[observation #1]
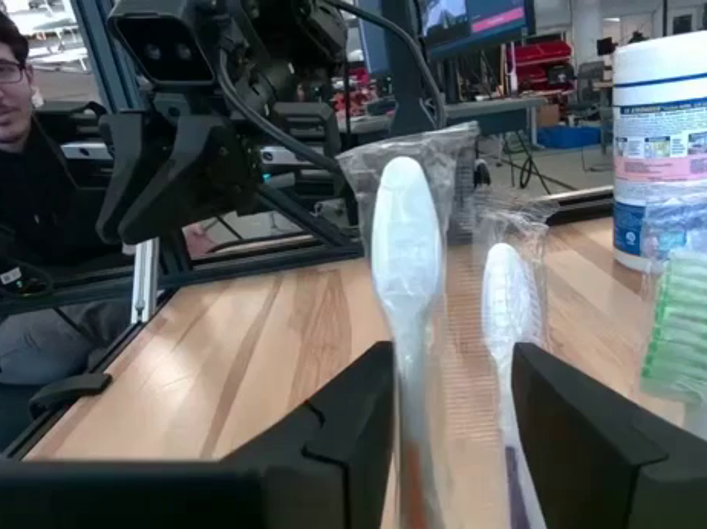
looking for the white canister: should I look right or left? Right
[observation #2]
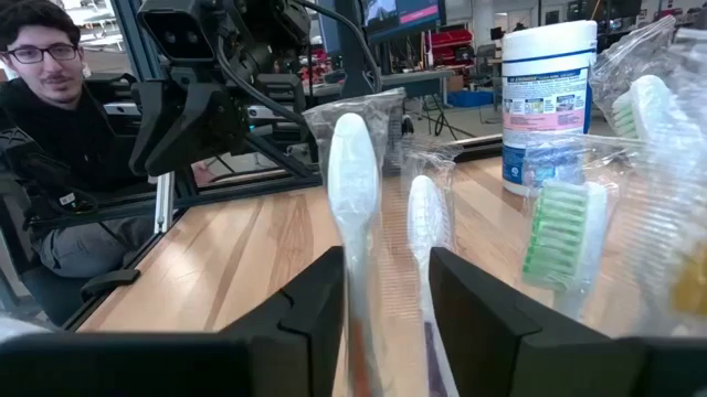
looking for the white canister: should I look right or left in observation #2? Right
